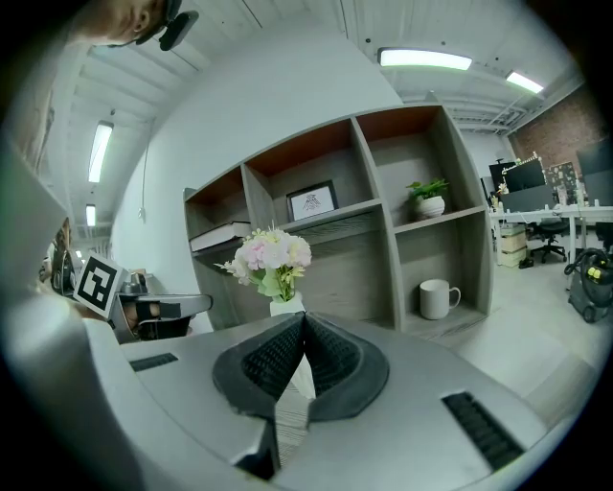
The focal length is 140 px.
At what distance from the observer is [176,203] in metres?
0.453

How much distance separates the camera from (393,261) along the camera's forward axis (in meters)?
0.279

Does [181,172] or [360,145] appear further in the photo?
[181,172]

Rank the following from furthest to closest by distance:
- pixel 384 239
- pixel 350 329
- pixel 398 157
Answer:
1. pixel 398 157
2. pixel 384 239
3. pixel 350 329

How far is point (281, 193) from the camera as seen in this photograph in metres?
0.472

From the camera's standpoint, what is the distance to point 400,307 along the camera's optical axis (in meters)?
0.270

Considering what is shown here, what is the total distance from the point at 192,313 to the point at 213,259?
0.454 meters

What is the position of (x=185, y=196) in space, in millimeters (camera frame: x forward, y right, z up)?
(451, -473, 182)

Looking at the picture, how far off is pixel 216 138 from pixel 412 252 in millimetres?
929

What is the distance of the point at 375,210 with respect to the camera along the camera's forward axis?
0.337m

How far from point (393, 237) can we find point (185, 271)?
65.7 centimetres

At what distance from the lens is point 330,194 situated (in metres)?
0.413

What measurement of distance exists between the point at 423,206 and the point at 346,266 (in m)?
0.267

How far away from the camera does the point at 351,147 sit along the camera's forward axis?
38.2 centimetres

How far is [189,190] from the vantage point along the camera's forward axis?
471 millimetres

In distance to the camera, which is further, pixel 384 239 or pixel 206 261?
pixel 206 261

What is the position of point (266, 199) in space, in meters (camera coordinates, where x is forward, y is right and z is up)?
(0.441, -0.128, 0.137)
